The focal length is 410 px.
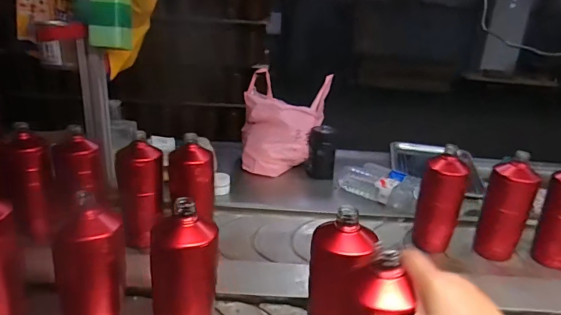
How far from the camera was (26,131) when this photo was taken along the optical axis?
75.6cm

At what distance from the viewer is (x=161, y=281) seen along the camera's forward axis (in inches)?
20.04

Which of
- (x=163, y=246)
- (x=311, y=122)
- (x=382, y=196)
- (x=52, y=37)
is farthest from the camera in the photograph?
(x=311, y=122)

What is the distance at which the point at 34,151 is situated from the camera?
0.765 m

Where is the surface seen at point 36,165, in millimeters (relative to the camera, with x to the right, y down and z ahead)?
(-457, 14, 776)

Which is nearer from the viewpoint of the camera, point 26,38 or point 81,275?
point 81,275

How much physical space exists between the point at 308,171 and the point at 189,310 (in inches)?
28.09

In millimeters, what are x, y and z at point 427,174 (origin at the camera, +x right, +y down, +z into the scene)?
(281, 32, 791)

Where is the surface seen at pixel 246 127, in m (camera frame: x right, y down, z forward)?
(-0.101, -0.091, 1.245)

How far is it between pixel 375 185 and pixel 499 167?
12.66 inches

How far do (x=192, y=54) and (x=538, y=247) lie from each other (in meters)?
1.582

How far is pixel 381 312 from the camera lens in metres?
0.359

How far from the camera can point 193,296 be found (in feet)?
1.711

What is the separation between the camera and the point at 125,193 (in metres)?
0.726

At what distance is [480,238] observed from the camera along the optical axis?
0.829 meters

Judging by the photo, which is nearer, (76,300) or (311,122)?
(76,300)

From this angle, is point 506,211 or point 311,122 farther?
point 311,122

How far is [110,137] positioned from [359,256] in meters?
0.707

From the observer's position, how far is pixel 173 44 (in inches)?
76.13

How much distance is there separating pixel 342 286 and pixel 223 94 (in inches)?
61.50

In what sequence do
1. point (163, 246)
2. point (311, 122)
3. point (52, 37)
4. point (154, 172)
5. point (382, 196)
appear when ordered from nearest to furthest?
1. point (163, 246)
2. point (154, 172)
3. point (52, 37)
4. point (382, 196)
5. point (311, 122)

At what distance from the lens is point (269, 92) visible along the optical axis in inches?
48.05

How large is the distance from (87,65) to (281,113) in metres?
0.493
